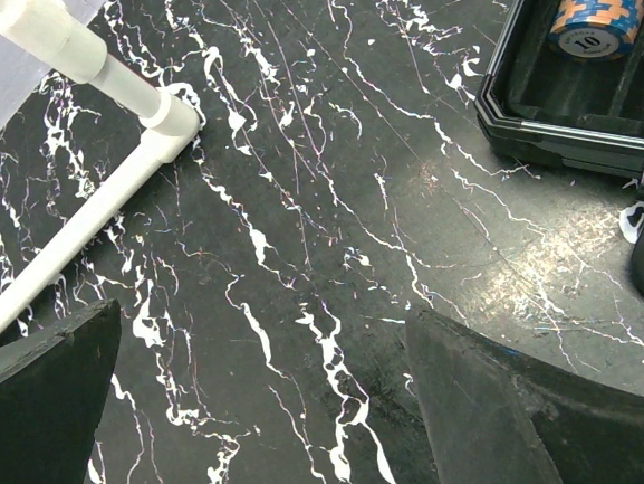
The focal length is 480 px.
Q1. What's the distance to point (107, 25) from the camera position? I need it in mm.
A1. Close to 502 millimeters.

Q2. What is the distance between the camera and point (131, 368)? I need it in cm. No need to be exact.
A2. Point (131, 368) sits about 39 centimeters away.

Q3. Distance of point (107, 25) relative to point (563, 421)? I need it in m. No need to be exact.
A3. Around 0.57 meters, point to point.

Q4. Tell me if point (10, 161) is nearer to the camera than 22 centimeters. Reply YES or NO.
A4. NO

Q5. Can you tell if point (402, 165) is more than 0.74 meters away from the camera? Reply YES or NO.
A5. NO

